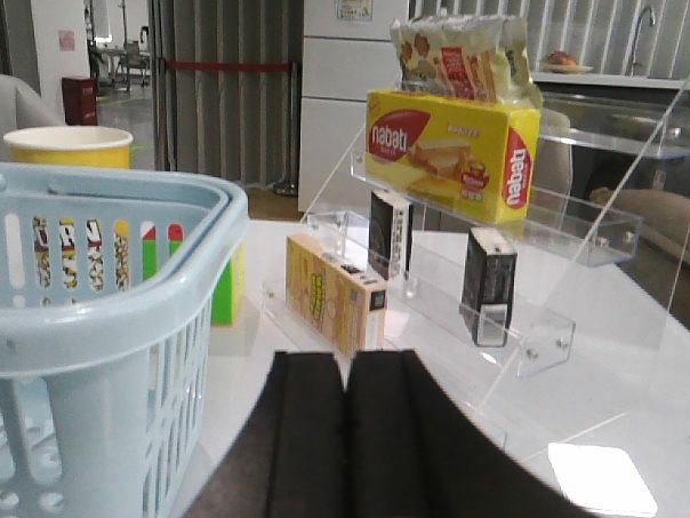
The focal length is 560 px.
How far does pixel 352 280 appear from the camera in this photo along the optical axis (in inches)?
19.47

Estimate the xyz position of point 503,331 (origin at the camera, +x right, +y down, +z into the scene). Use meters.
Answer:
(0.114, 0.052, 0.412)

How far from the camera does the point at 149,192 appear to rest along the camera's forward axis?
0.391 meters

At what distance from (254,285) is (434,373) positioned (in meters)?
0.261

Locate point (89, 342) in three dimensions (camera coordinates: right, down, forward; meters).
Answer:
(-0.089, 0.029, 0.198)

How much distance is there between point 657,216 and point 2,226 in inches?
18.42

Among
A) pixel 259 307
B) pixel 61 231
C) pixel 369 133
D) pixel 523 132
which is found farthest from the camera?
pixel 259 307

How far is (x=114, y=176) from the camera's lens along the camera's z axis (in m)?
0.389

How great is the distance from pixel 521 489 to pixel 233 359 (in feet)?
1.553

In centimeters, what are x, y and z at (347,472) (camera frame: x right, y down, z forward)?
(0.0, 3.2, 8.5)

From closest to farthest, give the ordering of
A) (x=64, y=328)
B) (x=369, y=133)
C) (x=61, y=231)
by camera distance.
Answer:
(x=64, y=328) → (x=61, y=231) → (x=369, y=133)

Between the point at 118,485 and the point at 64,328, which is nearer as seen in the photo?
the point at 64,328

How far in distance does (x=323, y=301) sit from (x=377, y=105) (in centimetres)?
20.7

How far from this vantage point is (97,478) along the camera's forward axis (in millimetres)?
243

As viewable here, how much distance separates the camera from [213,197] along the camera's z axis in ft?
1.233

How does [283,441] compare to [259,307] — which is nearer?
[283,441]

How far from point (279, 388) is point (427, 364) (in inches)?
17.76

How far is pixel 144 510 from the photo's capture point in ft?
0.938

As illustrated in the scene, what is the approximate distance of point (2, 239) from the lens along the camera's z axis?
39.8 cm

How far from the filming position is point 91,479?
0.241m

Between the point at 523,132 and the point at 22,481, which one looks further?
the point at 523,132

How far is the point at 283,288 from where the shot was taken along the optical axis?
635mm

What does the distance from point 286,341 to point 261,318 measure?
0.188 feet
